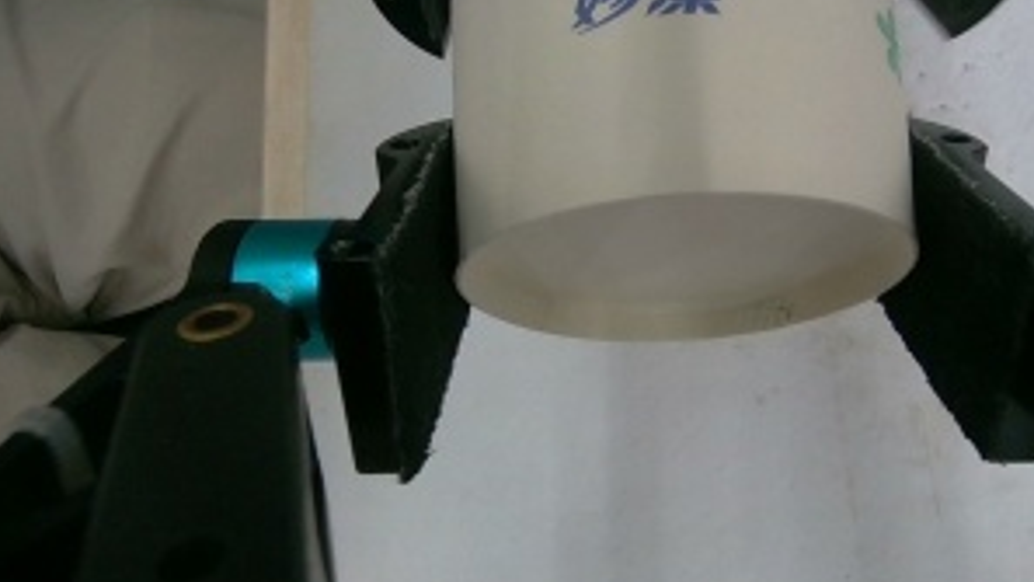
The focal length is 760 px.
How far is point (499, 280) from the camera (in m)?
0.091
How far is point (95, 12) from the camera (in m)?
0.363
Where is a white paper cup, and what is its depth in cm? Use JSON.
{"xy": [680, 144], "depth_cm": 7.0}
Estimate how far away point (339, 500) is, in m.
0.192
